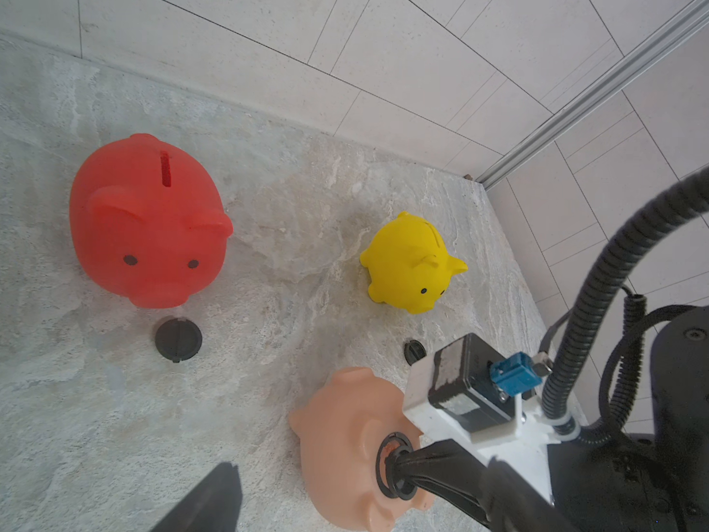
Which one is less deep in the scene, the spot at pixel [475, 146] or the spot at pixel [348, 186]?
The spot at pixel [348, 186]
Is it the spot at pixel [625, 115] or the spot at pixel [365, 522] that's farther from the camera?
The spot at pixel [625, 115]
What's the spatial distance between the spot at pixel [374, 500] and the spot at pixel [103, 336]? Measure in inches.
Roughly 9.3 inches
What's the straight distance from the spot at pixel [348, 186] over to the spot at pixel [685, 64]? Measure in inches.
Roughly 25.2 inches
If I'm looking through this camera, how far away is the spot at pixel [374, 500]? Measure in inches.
Roughly 9.1 inches
